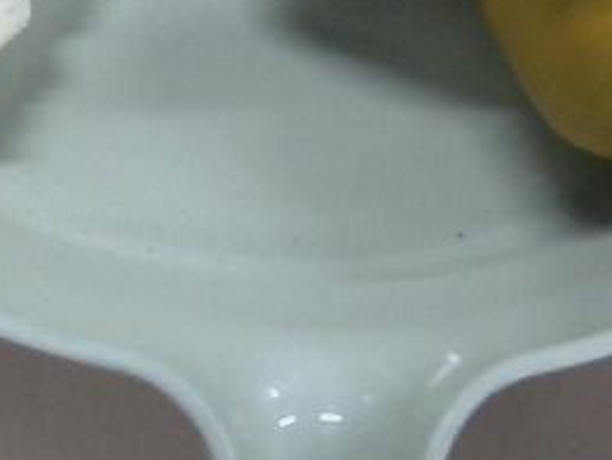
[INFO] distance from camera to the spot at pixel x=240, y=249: 18.9 cm
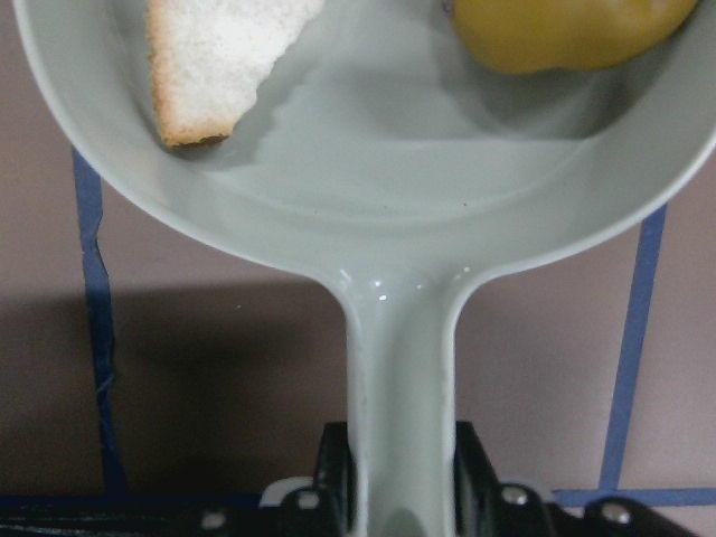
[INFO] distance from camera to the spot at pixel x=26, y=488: 24.3 cm
